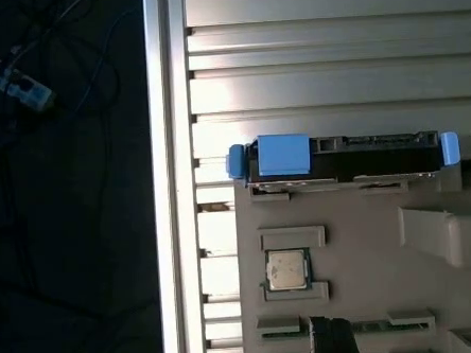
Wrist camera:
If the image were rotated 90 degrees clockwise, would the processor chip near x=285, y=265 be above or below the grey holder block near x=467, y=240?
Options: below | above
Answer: above
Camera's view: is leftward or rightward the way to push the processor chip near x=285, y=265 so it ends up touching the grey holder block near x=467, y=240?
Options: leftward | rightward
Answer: rightward
